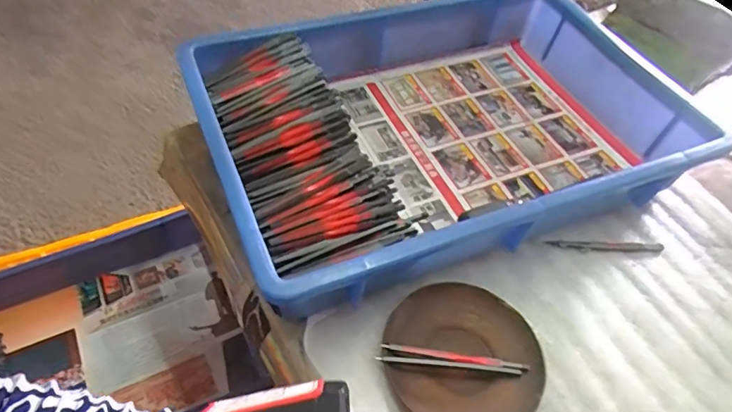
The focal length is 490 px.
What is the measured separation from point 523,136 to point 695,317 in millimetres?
226

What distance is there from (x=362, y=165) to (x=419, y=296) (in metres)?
0.115

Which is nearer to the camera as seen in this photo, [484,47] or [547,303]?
[547,303]

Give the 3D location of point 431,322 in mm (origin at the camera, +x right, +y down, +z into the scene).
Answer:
(50, 89, 380)

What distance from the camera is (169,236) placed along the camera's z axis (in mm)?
704

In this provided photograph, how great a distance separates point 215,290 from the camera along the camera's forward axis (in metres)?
0.683

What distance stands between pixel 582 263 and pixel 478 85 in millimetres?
241

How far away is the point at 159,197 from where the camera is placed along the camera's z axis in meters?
1.092

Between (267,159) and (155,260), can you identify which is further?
(155,260)

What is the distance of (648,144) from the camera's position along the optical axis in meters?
0.505

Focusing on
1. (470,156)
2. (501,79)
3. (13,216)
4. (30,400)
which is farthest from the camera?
(13,216)

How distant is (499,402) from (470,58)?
401 millimetres

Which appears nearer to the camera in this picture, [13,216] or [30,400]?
[30,400]

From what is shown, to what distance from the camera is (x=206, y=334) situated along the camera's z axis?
0.653m

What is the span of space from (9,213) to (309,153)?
93.5 centimetres

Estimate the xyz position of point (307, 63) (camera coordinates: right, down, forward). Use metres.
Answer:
(-0.056, -0.135, 0.468)

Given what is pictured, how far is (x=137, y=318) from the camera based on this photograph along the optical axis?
25.69 inches

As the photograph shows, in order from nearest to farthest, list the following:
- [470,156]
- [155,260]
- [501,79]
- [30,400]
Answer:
[30,400] < [470,156] < [501,79] < [155,260]

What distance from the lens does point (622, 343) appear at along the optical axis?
39.8 cm

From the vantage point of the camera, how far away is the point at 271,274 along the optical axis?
0.316 meters

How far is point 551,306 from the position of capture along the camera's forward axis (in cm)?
40.7

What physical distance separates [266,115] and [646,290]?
1.174 ft

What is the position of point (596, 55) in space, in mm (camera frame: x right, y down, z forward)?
(250, -163, 552)
